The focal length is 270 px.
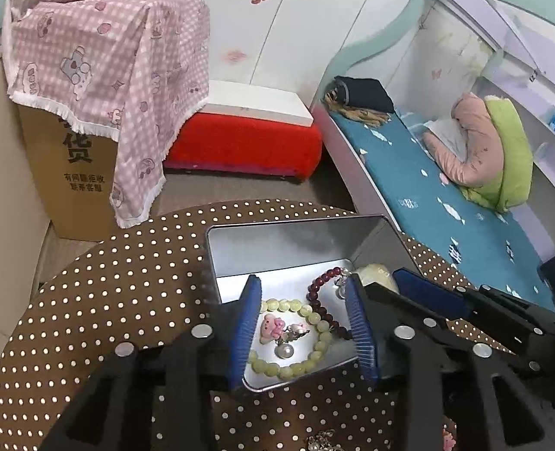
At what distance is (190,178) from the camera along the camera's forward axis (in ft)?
4.097

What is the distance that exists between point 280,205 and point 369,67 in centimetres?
142.2

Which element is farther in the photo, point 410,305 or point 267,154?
point 267,154

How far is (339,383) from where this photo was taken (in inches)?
6.80

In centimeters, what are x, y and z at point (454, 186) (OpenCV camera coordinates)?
(91.4, -19.9, 116.1)

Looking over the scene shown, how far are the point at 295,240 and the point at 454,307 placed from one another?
120mm

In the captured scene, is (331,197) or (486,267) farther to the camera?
(331,197)

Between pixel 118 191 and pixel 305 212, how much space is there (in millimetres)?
499

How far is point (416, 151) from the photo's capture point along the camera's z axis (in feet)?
4.137

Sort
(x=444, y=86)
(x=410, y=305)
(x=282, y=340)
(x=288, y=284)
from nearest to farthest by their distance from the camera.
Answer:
(x=410, y=305) < (x=282, y=340) < (x=288, y=284) < (x=444, y=86)

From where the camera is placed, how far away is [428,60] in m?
1.243

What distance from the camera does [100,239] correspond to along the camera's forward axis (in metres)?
0.892

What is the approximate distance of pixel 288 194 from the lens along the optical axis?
1.395 meters

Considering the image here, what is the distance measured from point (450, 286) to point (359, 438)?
0.709 ft

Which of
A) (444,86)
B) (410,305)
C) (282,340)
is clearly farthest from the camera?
(444,86)

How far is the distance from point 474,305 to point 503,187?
138.3 centimetres

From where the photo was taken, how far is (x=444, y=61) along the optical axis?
124.2 cm

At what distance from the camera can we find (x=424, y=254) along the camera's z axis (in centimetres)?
29.5

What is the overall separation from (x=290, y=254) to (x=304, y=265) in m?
0.031

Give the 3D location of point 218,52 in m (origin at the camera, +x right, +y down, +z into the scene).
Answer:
(-0.314, -0.847, 1.104)

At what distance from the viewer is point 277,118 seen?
3.750ft

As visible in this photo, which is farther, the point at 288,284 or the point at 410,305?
the point at 288,284

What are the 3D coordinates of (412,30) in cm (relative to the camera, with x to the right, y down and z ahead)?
(74.2, -112.4, 108.0)
